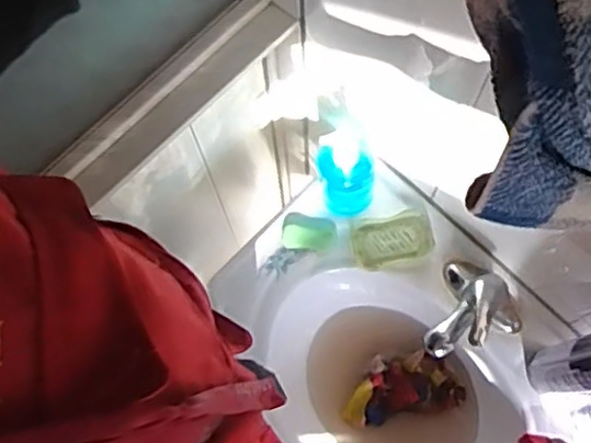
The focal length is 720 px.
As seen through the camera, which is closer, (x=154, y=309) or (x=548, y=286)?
(x=154, y=309)

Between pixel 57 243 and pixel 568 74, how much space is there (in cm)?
22.2

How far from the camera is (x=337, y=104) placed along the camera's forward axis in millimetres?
993

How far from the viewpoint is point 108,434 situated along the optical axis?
25.3 centimetres

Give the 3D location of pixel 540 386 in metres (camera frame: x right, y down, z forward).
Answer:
(0.302, 0.204, 0.880)

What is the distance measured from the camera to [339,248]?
3.184ft

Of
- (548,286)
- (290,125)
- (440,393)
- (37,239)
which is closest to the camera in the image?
(37,239)

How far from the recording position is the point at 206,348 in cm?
35.7

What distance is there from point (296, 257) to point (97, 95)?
1.117 feet

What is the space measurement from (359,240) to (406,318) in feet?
0.45

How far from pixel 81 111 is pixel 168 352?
0.55 meters

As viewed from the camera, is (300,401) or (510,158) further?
(300,401)

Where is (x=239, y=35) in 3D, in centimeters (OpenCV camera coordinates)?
(-6.6, -22.1, 86.3)

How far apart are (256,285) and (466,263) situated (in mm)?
285

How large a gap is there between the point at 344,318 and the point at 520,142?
2.336 feet

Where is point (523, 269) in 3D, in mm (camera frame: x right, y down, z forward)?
(292, 61, 915)

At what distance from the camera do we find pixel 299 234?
0.98 m

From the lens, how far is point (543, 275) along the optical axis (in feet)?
2.96

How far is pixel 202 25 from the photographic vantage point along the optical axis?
83.0 cm

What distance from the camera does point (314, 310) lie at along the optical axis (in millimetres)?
1005

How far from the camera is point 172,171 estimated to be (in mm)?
1017

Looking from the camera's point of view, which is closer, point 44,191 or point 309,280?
point 44,191

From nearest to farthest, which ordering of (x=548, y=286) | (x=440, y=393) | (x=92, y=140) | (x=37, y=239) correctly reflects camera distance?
(x=37, y=239), (x=92, y=140), (x=548, y=286), (x=440, y=393)
